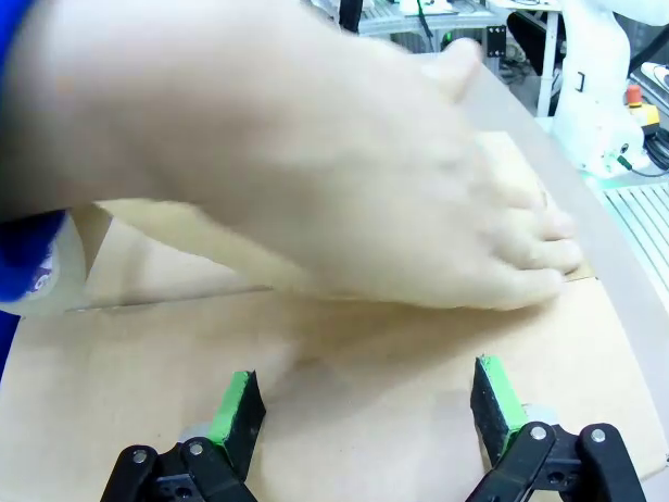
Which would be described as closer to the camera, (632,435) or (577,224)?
(632,435)

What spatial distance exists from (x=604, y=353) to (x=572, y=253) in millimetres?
69

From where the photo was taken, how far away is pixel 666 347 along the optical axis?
231 mm

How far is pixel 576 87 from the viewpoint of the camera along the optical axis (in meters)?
0.51

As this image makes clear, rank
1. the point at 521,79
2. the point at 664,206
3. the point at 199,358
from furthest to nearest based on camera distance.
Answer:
the point at 521,79 → the point at 664,206 → the point at 199,358

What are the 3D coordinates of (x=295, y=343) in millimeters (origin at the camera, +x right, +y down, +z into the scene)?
(-17, 41, 171)

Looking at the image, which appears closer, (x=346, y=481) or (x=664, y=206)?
(x=346, y=481)

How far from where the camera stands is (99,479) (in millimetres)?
130

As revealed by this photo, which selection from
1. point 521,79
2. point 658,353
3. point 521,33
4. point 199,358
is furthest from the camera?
point 521,79

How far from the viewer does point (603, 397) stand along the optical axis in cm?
13.3

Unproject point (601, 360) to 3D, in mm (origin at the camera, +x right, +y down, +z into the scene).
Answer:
(120, 49, 144)

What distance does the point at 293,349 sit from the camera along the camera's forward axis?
0.557 ft

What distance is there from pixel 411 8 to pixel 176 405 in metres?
1.68

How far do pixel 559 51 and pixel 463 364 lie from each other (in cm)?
191.0

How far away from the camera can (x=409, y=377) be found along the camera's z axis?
154mm

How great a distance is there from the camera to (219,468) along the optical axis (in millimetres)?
86

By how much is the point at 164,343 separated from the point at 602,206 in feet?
1.35

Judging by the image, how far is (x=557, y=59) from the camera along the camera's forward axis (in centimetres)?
149.7

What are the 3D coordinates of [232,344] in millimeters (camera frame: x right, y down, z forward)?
(-47, 43, 175)

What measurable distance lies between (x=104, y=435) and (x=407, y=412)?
13.7 cm

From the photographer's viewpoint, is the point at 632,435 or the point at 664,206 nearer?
the point at 632,435

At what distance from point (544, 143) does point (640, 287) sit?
22.4 centimetres

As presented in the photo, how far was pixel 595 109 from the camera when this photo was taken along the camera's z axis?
0.51 metres
